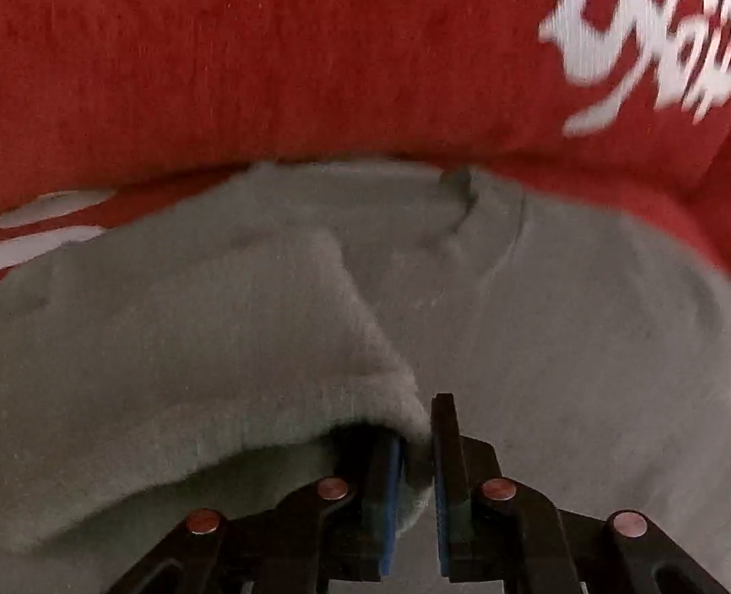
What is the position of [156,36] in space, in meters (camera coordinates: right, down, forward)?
(-0.088, -0.103, 0.130)

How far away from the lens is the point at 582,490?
14.3cm

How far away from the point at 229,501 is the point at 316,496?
62mm

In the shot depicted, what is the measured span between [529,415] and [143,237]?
0.19 m

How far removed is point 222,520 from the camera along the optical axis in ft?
0.22

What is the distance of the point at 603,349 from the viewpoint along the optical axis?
7.17 inches

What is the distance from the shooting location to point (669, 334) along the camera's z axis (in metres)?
0.19

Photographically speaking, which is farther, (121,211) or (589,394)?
(121,211)

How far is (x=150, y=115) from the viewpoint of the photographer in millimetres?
162

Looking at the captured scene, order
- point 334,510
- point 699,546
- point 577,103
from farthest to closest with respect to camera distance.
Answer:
1. point 577,103
2. point 699,546
3. point 334,510

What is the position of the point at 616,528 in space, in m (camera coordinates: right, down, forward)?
(0.043, 0.041, 0.056)

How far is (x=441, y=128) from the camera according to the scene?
0.20 meters

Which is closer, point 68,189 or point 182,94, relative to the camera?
point 182,94

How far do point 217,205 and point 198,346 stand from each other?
70mm

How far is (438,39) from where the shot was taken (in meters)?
0.15

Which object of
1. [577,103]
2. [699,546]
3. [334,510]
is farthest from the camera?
[577,103]

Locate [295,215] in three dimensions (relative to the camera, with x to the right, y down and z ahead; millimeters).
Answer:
(-34, -39, 198)

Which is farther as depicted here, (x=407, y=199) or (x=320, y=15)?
(x=407, y=199)

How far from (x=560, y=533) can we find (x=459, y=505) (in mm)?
20

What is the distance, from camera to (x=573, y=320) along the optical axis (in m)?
0.19

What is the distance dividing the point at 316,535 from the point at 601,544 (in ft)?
0.17

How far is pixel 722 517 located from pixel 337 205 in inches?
10.38

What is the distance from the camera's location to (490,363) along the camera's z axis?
172 millimetres
